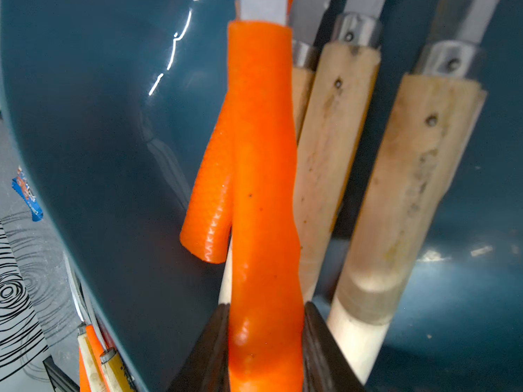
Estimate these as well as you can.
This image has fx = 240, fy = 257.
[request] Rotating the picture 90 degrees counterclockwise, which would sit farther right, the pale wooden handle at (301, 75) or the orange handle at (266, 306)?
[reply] the orange handle
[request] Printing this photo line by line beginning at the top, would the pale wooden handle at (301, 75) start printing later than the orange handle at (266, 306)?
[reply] no
